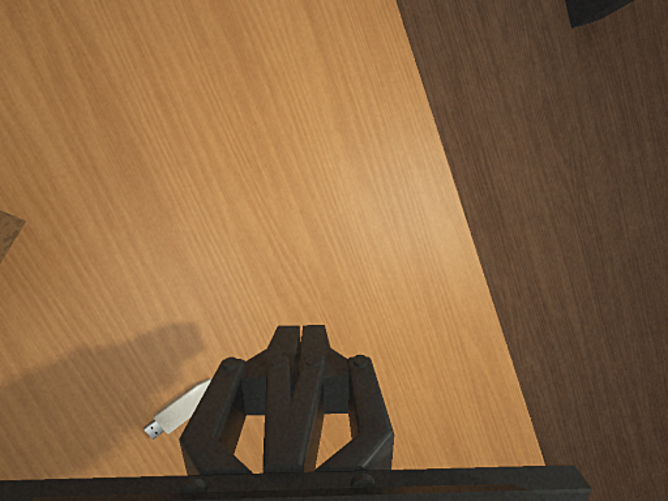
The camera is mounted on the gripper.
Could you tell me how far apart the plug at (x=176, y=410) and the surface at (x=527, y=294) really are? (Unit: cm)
146.5 centimeters
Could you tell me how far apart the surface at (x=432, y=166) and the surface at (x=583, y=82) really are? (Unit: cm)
168.2 centimeters
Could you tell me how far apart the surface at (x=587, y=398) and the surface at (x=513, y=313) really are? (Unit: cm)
63.8 centimeters
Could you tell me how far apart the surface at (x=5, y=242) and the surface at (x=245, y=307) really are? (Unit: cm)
10.6 centimeters
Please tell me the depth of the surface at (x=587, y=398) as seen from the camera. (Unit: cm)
148.6 centimeters
